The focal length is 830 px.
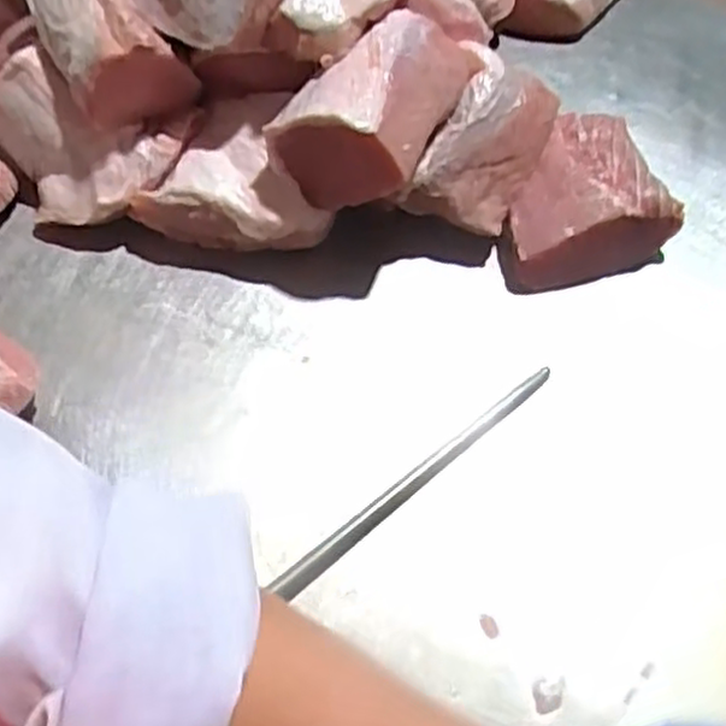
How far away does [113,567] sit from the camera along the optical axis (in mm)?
289

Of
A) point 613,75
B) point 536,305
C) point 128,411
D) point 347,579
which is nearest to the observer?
point 347,579

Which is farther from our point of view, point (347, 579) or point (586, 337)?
point (586, 337)

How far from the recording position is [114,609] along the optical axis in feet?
0.913

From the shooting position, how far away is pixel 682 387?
0.673 m

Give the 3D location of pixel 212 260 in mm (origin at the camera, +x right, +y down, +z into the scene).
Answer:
(-128, -87, 709)

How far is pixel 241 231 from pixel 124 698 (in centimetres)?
47.0

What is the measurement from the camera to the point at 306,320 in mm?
690

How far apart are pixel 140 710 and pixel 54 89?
0.539 m

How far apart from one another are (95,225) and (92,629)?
0.497 m

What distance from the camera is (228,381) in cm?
66.6

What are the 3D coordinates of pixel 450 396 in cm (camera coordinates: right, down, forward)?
(6.9, 2.6, 64.6)

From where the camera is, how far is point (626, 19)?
0.962m

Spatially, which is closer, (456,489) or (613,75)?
(456,489)

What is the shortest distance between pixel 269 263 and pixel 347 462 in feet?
0.650

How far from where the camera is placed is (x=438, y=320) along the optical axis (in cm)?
68.9

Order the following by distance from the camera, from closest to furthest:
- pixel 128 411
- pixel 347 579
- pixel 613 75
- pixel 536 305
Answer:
pixel 347 579, pixel 128 411, pixel 536 305, pixel 613 75

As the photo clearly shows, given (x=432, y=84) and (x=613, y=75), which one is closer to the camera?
(x=432, y=84)

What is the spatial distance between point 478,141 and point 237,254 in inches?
8.84

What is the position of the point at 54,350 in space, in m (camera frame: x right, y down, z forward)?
(-0.245, -0.009, 0.664)

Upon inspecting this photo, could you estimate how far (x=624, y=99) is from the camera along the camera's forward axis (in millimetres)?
875

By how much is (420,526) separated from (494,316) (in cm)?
19.7

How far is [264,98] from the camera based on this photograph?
2.309 ft
